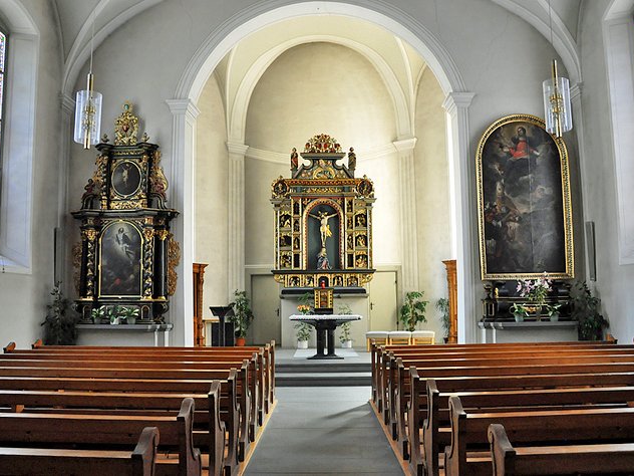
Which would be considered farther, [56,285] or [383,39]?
[383,39]

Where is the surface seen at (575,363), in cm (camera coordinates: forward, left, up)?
(523, -234, -113)

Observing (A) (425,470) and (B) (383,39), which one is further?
(B) (383,39)

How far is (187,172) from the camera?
10.6 metres

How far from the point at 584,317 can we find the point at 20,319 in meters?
9.09

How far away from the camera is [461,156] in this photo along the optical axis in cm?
1047

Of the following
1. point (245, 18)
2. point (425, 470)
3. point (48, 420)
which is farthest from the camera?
point (245, 18)

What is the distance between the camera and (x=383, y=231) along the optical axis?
1654 centimetres

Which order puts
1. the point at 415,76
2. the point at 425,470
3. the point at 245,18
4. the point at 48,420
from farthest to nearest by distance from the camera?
1. the point at 415,76
2. the point at 245,18
3. the point at 425,470
4. the point at 48,420

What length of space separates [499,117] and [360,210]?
4533 mm

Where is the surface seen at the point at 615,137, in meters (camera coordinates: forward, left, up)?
(9.12, -4.73, 1.60)

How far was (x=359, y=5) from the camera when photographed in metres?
10.9

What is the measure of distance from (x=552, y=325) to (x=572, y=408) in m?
6.38

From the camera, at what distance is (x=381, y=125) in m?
16.9

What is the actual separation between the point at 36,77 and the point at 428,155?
968 cm

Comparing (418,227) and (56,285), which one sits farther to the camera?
(418,227)

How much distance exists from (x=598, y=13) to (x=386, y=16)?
363 centimetres

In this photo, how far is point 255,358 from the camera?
575 centimetres

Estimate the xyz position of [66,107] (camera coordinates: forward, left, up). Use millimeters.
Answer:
(10602, 4600, 2388)

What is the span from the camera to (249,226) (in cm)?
1672

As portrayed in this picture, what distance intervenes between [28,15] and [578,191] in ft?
32.1

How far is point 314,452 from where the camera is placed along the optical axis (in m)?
5.15

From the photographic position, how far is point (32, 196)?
31.0ft
